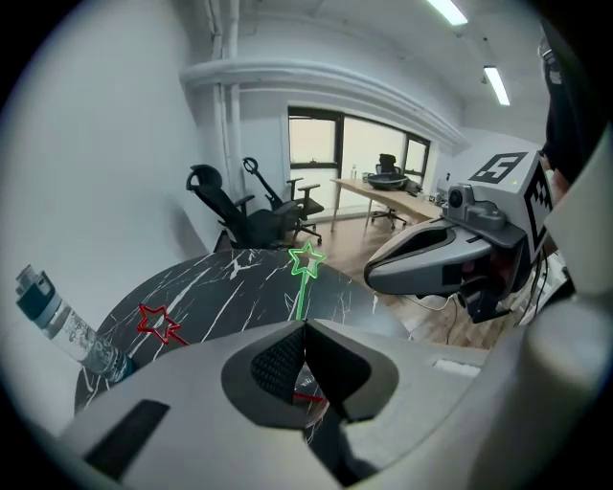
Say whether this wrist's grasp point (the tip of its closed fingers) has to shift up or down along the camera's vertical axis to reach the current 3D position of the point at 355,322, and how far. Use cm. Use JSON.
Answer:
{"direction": "down", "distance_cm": 9.4}

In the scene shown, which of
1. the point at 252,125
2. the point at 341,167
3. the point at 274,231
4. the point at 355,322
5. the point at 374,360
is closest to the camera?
the point at 374,360

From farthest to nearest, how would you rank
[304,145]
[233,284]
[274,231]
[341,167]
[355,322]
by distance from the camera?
[341,167] > [304,145] > [274,231] > [233,284] > [355,322]

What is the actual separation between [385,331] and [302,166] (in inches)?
94.11

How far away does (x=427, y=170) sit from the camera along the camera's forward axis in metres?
2.737

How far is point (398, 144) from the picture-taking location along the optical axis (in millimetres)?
2325

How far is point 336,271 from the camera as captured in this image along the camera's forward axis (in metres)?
0.382

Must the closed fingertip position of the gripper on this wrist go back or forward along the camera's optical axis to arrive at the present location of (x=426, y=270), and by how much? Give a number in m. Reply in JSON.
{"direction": "back", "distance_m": 0.027}

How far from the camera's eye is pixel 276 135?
1.608 m

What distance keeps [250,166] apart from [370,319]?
1.674 metres

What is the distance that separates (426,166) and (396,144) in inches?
48.93

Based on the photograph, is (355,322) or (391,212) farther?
(391,212)

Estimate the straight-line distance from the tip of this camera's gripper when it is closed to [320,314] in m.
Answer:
0.186

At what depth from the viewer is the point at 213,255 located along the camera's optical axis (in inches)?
17.82

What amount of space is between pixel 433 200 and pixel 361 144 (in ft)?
6.267

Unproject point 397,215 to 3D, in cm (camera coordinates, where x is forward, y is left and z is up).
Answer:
(242.6, -173.6, 59.5)

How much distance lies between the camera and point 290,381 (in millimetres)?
75

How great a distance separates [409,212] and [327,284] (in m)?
0.910

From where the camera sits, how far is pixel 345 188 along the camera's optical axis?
1.620 metres

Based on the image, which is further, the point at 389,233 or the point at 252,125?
the point at 389,233

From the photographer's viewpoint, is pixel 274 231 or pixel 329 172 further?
pixel 329 172

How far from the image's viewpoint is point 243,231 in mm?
1042

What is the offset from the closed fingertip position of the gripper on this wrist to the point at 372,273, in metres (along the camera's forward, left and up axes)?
(0.000, -0.046, 0.032)

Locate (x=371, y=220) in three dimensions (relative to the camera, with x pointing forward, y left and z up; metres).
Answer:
(2.451, -1.196, 0.483)

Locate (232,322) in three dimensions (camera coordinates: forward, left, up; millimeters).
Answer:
(256, 146, -151)

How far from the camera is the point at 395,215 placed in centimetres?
229.8

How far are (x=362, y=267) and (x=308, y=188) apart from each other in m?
1.012
